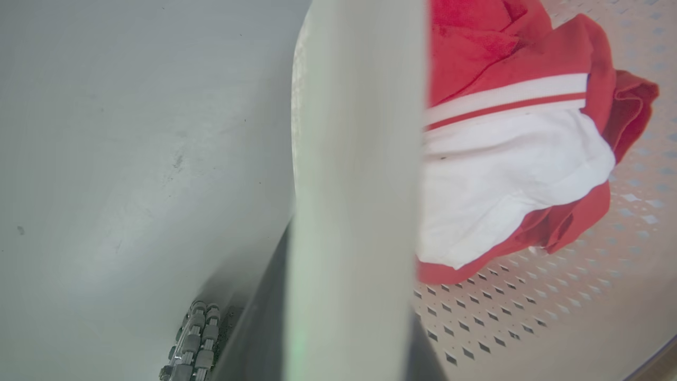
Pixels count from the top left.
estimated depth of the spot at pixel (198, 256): 39.0 cm
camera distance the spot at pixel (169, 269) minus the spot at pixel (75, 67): 9.9 cm
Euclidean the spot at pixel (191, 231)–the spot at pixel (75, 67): 24.4 cm
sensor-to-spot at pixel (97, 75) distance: 29.4 cm
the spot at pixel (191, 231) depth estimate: 37.5 cm
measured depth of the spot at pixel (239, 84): 33.6 cm
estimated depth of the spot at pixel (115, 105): 30.7 cm
